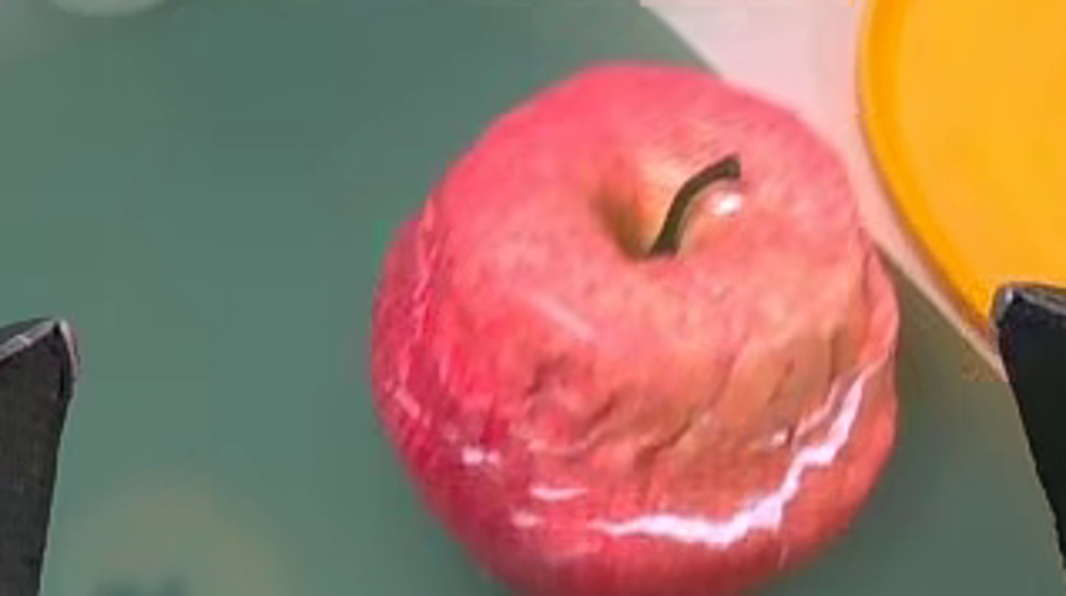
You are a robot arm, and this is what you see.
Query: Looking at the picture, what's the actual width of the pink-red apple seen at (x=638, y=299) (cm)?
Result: About 7.2 cm.
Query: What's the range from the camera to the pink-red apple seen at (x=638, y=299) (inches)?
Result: About 6.8 in.
